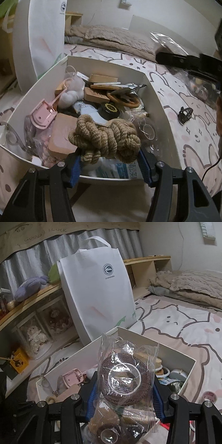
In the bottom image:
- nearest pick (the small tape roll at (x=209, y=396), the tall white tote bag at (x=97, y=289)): The small tape roll
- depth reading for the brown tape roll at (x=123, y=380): 3.3 in
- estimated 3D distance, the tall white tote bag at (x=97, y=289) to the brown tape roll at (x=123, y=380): 13.9 in
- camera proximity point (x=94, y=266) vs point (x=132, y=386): Point (x=132, y=386)
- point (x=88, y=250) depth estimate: 12.2 in
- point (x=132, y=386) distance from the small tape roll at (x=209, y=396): 10.5 in
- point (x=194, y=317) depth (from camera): 19.0 in
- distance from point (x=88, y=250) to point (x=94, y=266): 2.4 in
